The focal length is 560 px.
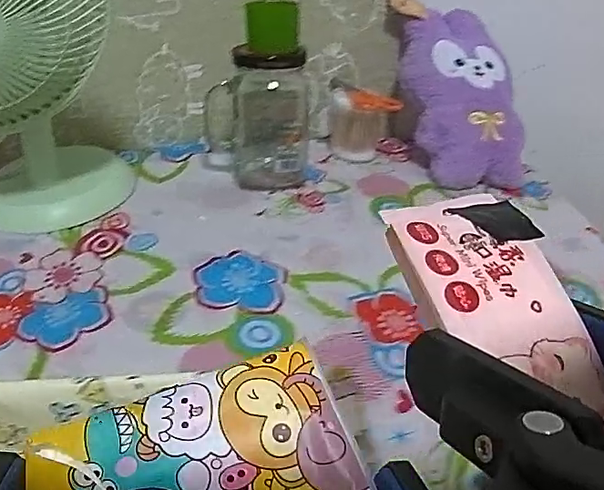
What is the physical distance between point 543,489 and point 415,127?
0.591 meters

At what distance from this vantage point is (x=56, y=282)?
0.428m

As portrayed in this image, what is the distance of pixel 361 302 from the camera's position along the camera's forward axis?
16.72 inches

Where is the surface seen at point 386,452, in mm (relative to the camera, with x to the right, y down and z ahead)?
(52, 118, 308)

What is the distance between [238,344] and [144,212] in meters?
0.212

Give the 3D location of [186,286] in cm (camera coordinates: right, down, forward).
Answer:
(-9.0, 3.2, 43.1)

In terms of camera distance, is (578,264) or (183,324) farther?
(578,264)

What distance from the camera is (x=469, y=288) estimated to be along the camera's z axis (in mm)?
130

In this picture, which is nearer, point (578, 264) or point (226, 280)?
point (226, 280)

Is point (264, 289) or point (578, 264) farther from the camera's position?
point (578, 264)

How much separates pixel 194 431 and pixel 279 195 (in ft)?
1.532

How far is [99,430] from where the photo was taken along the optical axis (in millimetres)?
107

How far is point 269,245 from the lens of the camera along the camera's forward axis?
48.8 centimetres

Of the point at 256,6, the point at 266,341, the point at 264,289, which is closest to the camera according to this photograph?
the point at 266,341

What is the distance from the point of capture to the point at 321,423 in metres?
0.110

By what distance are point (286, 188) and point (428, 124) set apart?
17.8 centimetres

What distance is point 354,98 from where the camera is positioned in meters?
0.597

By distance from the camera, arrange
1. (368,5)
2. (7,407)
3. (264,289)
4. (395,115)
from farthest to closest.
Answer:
(395,115) → (368,5) → (264,289) → (7,407)

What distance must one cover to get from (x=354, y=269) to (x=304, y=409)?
355 millimetres

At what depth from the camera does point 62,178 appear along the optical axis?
542 millimetres

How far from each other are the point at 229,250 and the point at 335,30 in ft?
1.078

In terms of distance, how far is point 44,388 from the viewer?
0.673 feet

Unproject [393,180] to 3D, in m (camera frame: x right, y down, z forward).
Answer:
(0.101, -0.071, 0.610)
